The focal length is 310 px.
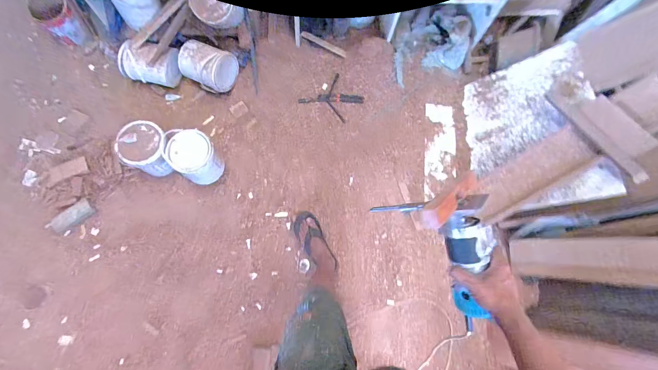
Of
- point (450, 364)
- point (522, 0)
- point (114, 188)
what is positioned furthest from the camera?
point (522, 0)

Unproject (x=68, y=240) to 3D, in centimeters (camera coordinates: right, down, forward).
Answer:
(-116.5, 24.9, 140.7)

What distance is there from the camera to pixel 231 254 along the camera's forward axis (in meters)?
1.42

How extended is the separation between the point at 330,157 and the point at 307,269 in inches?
21.59

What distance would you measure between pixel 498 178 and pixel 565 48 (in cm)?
64.8

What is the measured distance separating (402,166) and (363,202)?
0.892 feet

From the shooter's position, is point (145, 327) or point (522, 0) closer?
point (145, 327)

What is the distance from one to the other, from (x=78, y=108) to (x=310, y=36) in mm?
1325

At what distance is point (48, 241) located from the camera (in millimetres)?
1387

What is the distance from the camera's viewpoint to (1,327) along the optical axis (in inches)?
52.52

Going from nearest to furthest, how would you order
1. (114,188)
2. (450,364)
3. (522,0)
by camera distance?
(450,364) → (114,188) → (522,0)

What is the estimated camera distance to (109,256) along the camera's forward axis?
1430 millimetres

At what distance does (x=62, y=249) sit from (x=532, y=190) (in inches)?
80.85

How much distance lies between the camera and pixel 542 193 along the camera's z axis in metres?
1.30

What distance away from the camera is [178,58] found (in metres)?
1.56

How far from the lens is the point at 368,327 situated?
1334 mm

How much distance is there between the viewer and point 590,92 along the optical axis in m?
1.27

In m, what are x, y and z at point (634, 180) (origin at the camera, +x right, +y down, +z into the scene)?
(1.070, -0.016, 1.102)

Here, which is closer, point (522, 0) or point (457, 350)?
point (457, 350)

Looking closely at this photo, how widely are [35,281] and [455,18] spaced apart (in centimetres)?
236.5

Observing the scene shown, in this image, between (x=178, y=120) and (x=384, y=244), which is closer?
(x=384, y=244)

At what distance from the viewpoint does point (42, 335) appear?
4.561 feet

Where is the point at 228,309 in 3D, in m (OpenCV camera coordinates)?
(-0.437, 0.545, 1.374)
